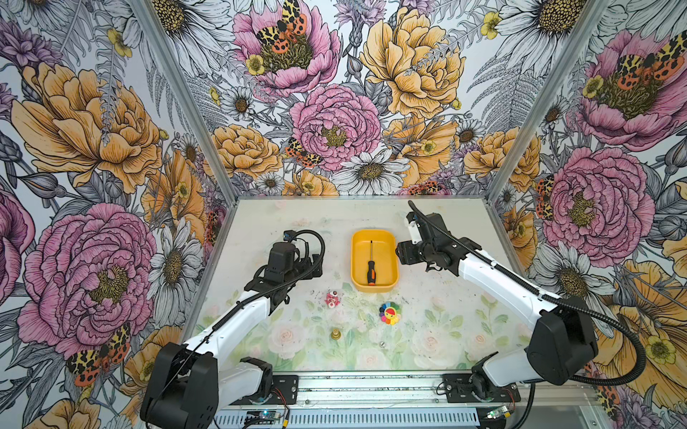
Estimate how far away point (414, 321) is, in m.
0.879
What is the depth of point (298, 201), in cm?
124.5
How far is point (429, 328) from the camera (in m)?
0.868
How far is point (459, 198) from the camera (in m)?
1.260
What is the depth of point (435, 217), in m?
0.662
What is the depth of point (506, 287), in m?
0.498
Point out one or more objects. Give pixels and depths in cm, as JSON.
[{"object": "multicolour round toy", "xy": [390, 312], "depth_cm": 88.0}, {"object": "small pink toy", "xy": [332, 300], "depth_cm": 88.0}]
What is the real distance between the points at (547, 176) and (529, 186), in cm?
9.8
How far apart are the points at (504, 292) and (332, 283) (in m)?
0.591
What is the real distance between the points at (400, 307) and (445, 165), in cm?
63.0
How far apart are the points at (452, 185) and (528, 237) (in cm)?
37.5
